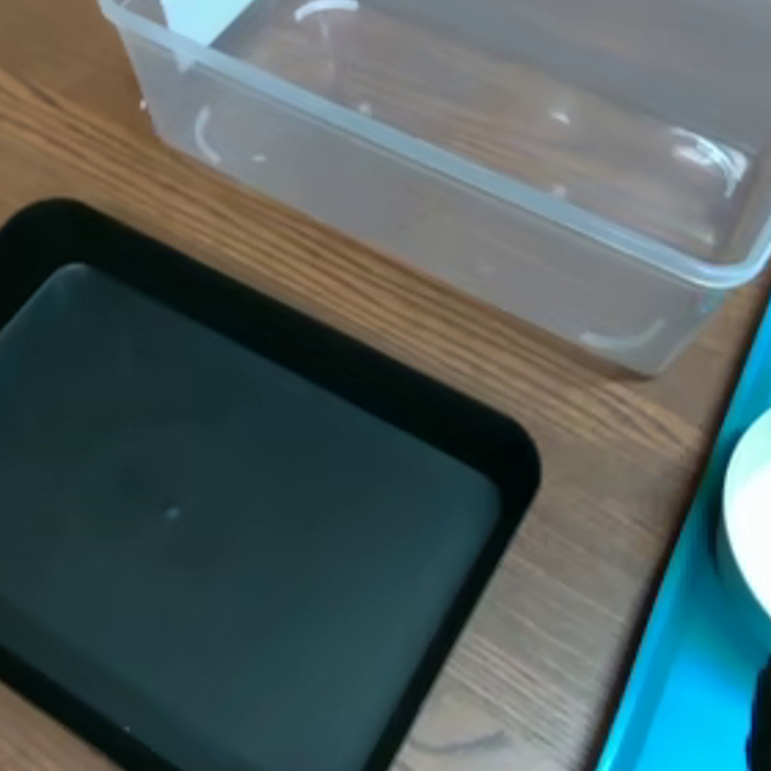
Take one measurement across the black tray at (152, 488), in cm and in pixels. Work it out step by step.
Physical size ≈ 19.6 cm
Edges: (38, 704), (257, 293)
Apparent size = √((257 − 38)² + (704 − 293)²) = 466 px
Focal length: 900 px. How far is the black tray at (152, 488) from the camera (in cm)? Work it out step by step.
Depth = focal length × physical size / apparent size = 900 × 19.6 / 466 = 37.9 cm
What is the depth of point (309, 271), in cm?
45.0
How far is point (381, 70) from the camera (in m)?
0.516
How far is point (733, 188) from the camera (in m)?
0.463
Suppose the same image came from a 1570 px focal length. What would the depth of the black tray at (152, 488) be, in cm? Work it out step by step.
Depth = focal length × physical size / apparent size = 1570 × 19.6 / 466 = 66.0 cm
